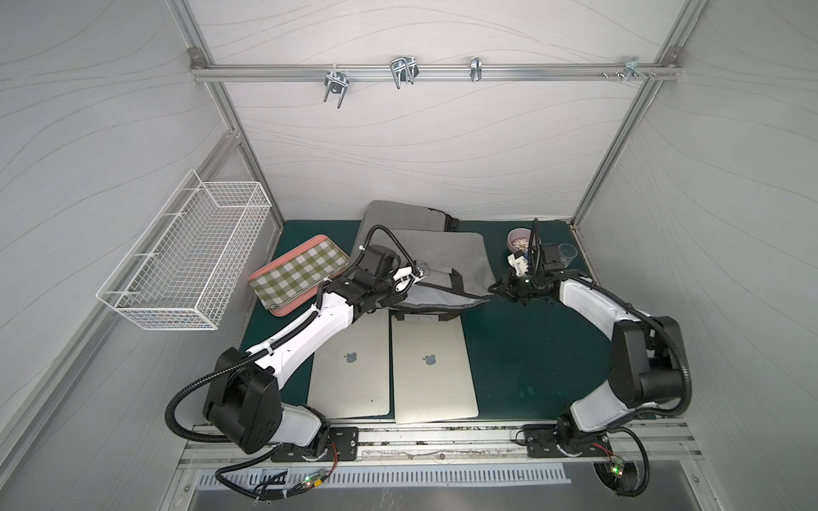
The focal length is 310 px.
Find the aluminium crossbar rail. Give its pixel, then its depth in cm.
(197, 73), 78.3 cm
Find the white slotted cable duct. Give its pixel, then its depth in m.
(381, 477), 0.718 m
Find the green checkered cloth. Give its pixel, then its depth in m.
(278, 285), 1.041 m
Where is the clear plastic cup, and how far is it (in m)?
(565, 251), 1.097 m
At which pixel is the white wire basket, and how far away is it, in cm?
(182, 271), 69.7 cm
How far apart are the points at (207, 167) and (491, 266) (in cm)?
84.4
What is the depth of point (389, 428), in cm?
78.6
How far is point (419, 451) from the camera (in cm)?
74.6
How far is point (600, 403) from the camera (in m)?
0.58
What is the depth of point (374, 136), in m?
0.98
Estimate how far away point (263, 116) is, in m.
0.93
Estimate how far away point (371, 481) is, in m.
0.71
